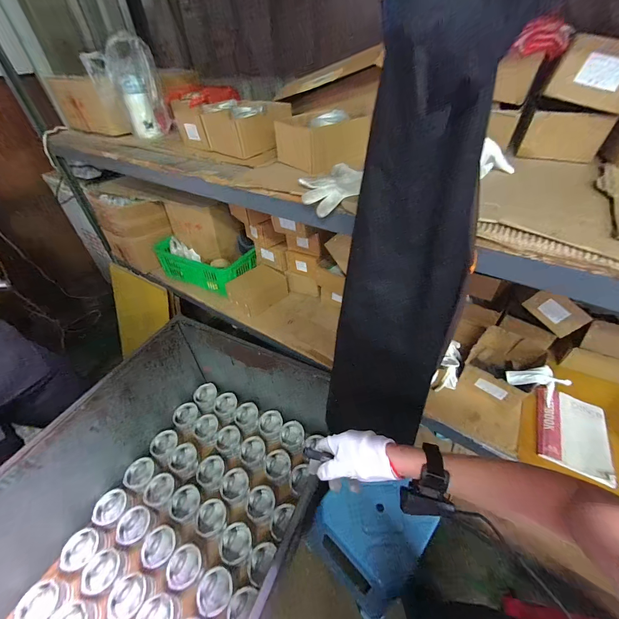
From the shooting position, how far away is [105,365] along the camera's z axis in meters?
1.959

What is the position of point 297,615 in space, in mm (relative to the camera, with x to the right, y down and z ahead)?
(-38, 989, 910)

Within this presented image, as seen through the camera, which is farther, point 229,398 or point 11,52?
point 11,52

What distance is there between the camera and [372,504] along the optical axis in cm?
82.1

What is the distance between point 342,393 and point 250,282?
2.015 feet

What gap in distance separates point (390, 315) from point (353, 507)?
647mm

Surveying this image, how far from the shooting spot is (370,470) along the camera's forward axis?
0.401 m

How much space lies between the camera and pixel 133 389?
1.028m

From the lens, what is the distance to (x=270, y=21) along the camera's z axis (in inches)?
43.22

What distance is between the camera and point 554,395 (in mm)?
760

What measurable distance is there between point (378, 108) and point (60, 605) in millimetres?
1413

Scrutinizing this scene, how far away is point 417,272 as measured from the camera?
0.431 metres

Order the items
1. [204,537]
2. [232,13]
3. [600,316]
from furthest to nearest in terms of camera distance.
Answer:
[232,13] → [204,537] → [600,316]

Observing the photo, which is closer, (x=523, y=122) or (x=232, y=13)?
(x=523, y=122)

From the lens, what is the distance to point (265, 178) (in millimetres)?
647

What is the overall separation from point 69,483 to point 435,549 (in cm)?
133.2

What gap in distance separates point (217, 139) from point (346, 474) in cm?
87.0

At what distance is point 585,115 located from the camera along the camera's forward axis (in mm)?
563

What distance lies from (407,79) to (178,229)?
3.710 feet

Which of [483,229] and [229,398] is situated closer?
[483,229]

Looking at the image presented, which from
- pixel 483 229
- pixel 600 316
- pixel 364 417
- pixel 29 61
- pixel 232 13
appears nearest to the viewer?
pixel 483 229

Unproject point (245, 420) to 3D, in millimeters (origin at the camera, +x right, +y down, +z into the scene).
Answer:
(-273, 478, 1209)

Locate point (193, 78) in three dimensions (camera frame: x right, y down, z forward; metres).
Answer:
(-0.481, -0.956, 1.166)
